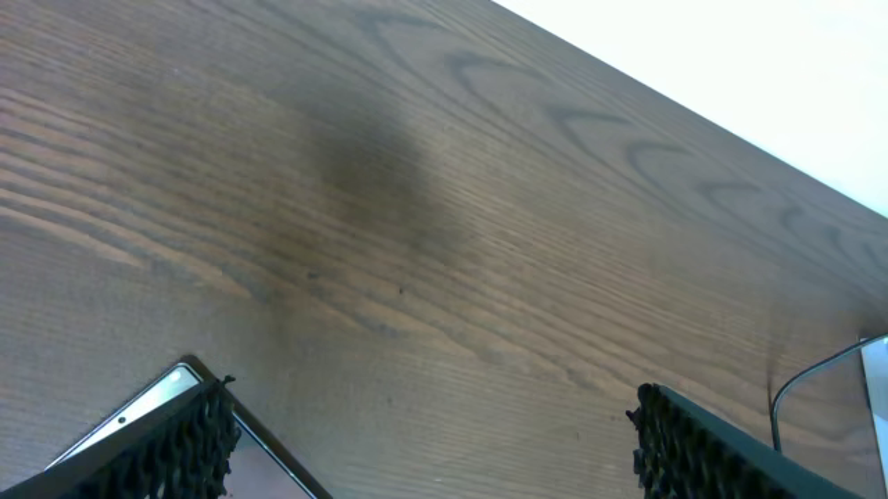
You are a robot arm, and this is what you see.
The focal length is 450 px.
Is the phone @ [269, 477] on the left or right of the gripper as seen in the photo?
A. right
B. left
B.

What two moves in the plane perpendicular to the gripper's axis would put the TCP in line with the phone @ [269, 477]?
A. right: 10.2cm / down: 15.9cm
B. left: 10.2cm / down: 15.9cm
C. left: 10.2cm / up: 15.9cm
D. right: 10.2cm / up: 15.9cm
B.

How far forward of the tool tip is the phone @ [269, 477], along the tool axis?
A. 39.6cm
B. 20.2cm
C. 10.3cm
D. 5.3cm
C.

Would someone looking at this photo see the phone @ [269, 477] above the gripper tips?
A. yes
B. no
B.

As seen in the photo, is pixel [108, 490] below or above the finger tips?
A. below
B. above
A.

